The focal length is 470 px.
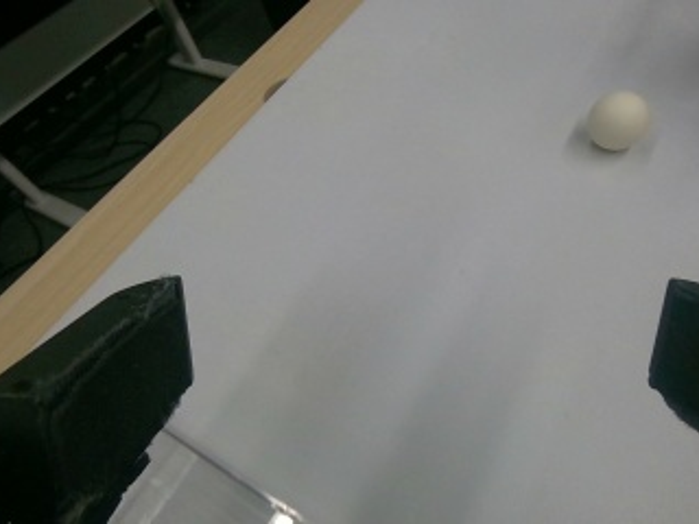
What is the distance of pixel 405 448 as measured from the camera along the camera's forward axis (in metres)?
0.25

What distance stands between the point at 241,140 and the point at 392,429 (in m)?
0.29

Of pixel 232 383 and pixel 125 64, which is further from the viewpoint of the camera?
pixel 125 64

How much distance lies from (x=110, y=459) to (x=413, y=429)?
20.9 centimetres

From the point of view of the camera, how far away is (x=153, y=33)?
208.2 cm

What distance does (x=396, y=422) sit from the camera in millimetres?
257

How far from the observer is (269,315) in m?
0.32

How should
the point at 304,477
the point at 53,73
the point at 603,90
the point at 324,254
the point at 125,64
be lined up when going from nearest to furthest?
1. the point at 304,477
2. the point at 324,254
3. the point at 603,90
4. the point at 53,73
5. the point at 125,64

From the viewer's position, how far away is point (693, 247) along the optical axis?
0.28 metres

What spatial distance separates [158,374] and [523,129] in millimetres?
354

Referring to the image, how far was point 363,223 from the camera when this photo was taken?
0.34m

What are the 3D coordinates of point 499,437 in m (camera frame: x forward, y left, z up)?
(0.240, -0.078, -0.091)

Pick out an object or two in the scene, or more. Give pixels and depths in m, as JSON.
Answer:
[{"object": "ball", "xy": [617, 121], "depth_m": 0.304}]

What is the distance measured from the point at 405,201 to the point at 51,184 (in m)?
1.69

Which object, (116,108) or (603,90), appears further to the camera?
(116,108)

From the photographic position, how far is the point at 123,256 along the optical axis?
0.38 meters

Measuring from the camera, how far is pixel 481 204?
331mm

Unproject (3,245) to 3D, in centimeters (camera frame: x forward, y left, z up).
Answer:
(150.3, 106.0, 5.0)
